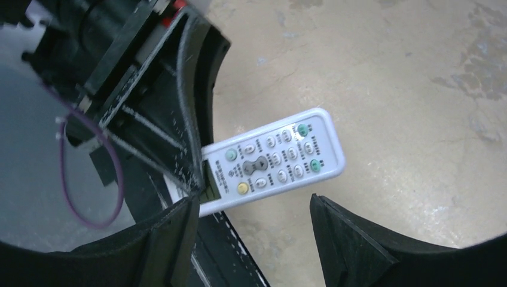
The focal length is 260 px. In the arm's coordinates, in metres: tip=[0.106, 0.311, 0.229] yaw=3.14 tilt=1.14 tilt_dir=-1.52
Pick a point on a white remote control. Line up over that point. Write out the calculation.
White remote control: at (284, 156)
Where the gripper would land: (262, 200)
Offset right in the image ≈ 0.017 m
Offset up in the image ≈ 0.027 m
Image right, in the arm's axes = (cos(yaw), sin(yaw)) = (cos(3.14), sin(3.14)) = (-1.000, 0.002)
Image up, in the arm's axes = (-sin(yaw), cos(yaw)) = (-0.002, -1.000)
Move = offset right × image right + offset up × image up = 0.017 × (-1.000, 0.002) + 0.027 × (-0.002, -1.000) = (-0.017, -0.027) m
New position = tip + move = (0.106, 0.311) + (-0.017, -0.027) = (0.089, 0.284) m
Length of the move = √((-0.017)² + (-0.027)²) = 0.032 m
Lined up before the move (within 0.02 m)? 0.032 ≥ 0.02, so no
